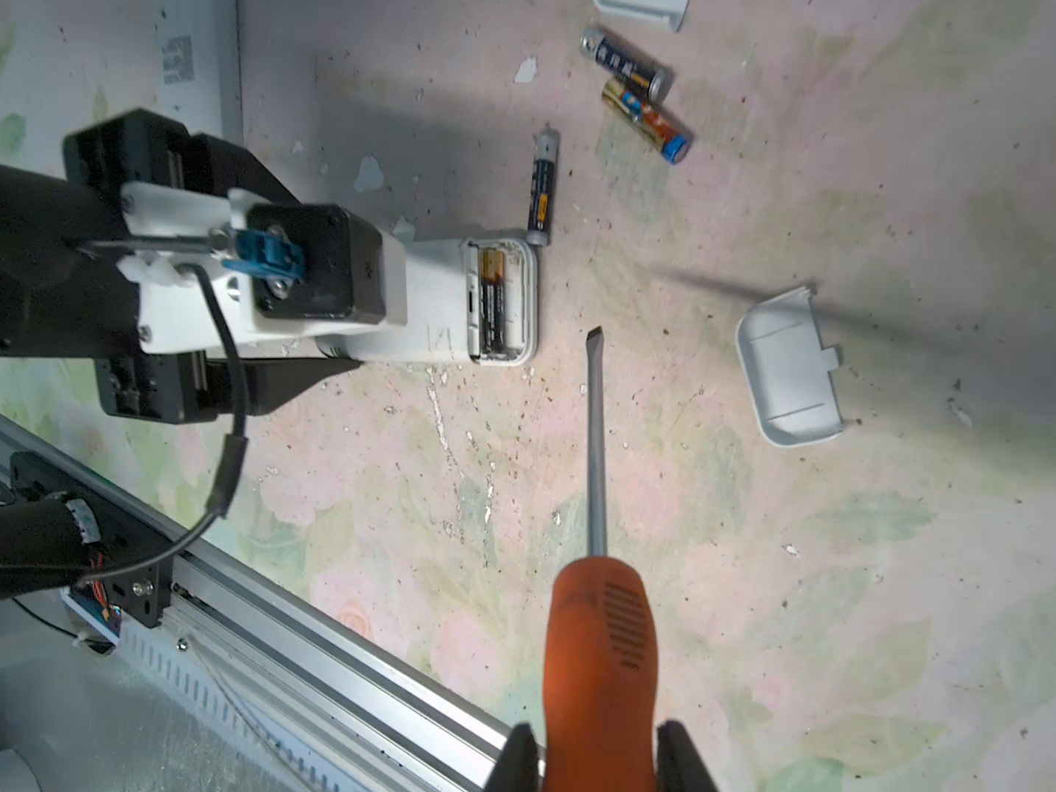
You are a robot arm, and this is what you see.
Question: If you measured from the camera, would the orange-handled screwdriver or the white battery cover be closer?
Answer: orange-handled screwdriver

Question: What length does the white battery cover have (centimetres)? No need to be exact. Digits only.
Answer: 6

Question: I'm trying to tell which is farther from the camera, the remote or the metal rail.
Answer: metal rail

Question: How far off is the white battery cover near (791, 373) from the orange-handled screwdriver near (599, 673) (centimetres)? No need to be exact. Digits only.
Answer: 16

